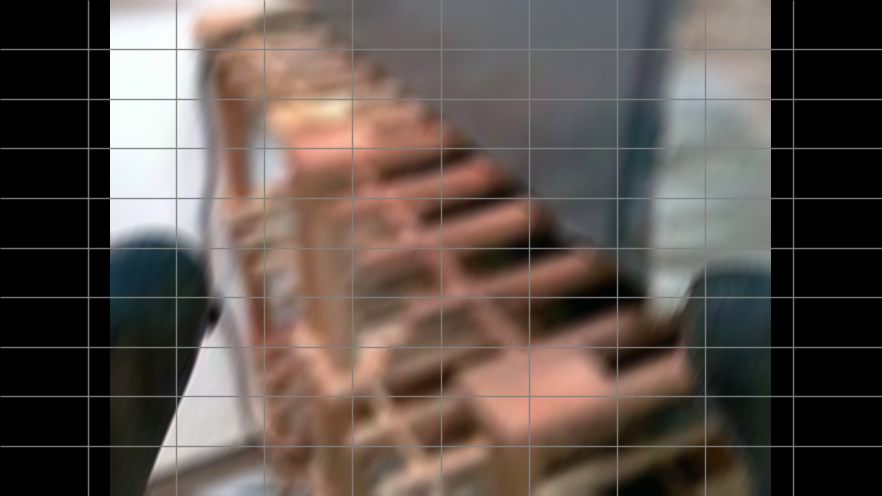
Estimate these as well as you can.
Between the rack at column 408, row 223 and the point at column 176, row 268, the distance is 28.9 centimetres.
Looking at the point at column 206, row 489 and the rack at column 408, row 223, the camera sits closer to the rack at column 408, row 223.
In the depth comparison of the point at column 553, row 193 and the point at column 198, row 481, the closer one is the point at column 553, row 193.
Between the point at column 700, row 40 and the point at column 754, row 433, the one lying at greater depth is the point at column 700, row 40.
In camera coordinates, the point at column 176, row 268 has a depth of 9.2 centimetres.
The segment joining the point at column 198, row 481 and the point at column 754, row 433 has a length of 96.7 centimetres.
